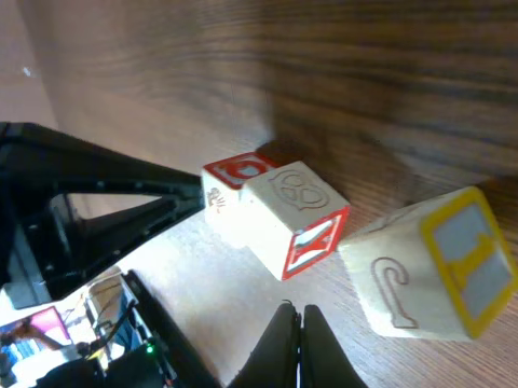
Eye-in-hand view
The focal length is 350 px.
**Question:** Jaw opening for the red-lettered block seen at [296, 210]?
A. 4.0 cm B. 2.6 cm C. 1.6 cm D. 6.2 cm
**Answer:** A.

